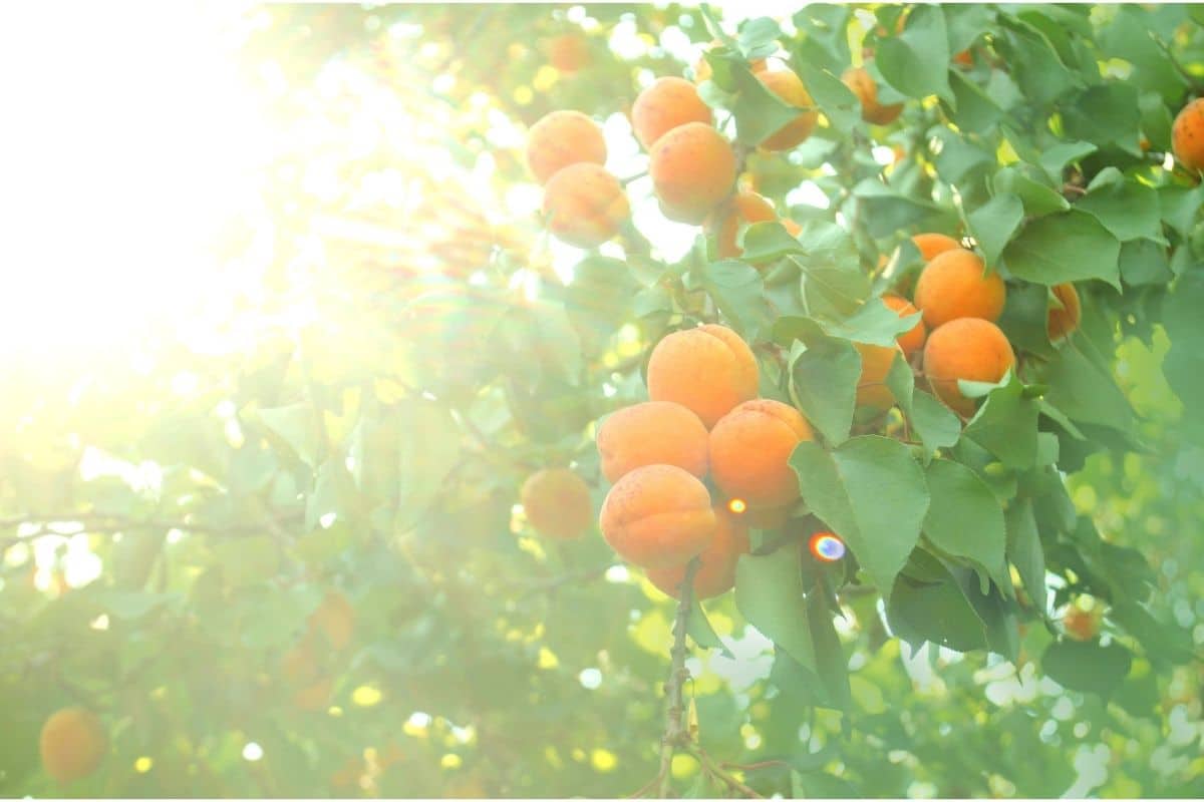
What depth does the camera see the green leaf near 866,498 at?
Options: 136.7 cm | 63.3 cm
63.3 cm
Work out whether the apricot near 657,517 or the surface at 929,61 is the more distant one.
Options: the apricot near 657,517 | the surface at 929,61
the surface at 929,61
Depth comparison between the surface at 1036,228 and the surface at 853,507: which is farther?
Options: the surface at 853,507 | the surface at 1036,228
the surface at 1036,228
